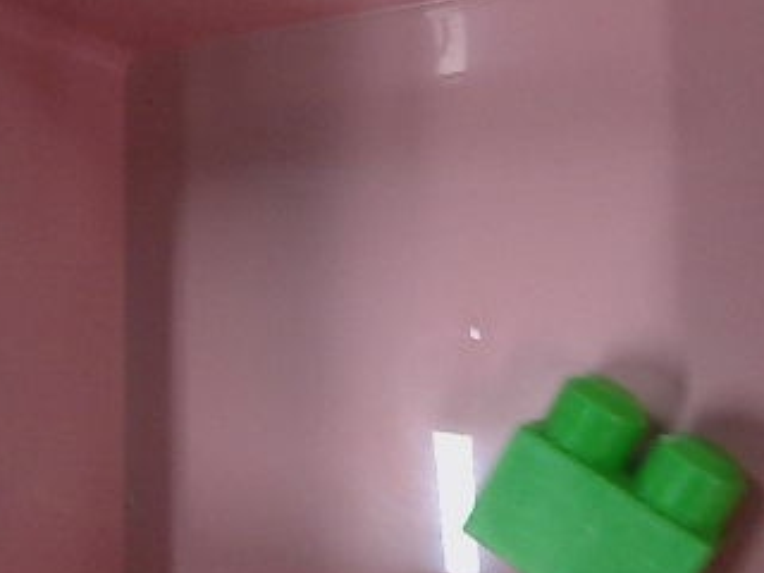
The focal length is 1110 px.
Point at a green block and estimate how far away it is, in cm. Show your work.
Position in the image: (612, 538)
Edge pixels: (511, 441), (703, 570)
Span in pixels = sqrt((703 - 511)**2 + (570 - 441)**2) = 231 px
Physical span ~ 6.3 cm
Depth = focal length * physical span / span in pixels = 1110 * 6.3 / 231 = 30.3 cm
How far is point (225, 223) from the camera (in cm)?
41.5
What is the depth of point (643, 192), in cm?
34.0
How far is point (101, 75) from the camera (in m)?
0.432
